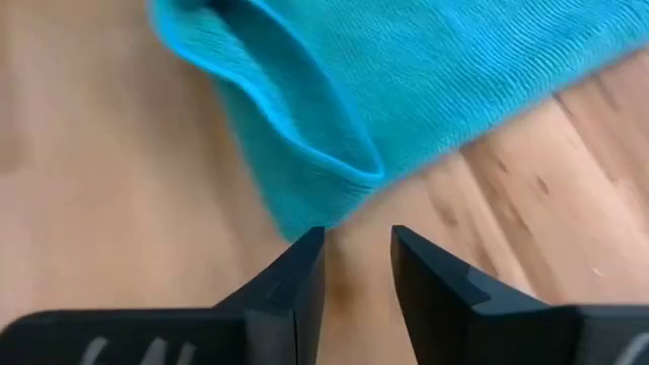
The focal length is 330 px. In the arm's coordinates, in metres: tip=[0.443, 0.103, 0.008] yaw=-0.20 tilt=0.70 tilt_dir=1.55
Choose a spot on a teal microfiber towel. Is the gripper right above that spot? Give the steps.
Teal microfiber towel: pixel (363, 82)
Where the gripper would land: (361, 246)
Gap right in the picture ≈ 0.003 m
Gap up in the picture ≈ 0.067 m
Picture right, in the arm's axes = (cos(yaw), sin(yaw)) = (cos(-0.20), sin(-0.20)) = (0.980, -0.199)
Picture up, in the arm's axes = (-sin(yaw), cos(yaw)) = (0.199, 0.980)
Move = gap right × picture right + gap up × picture up = 0.003 × (0.980, -0.199) + 0.067 × (0.199, 0.980) = (0.016, 0.065) m
Goal = tip + move = (0.443, 0.103) + (0.016, 0.065) = (0.459, 0.168) m
Distance to move = √(0.016² + 0.065²) = 0.067 m
Lined up (within 0.02 m)? 0.067 ≥ 0.02, so no
